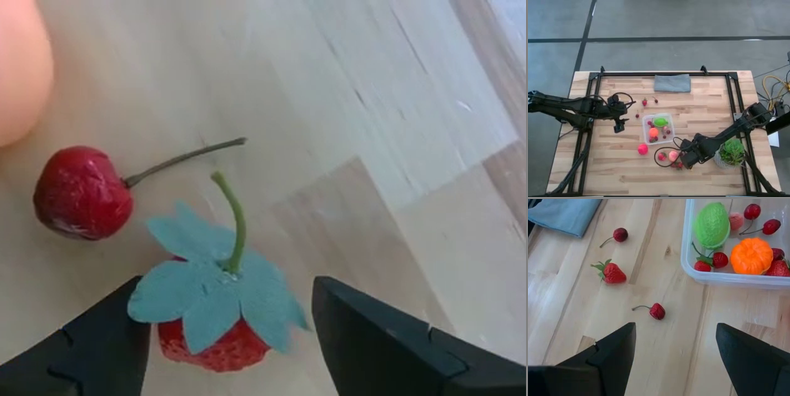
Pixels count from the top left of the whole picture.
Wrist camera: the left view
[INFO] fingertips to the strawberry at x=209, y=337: 1.8 cm
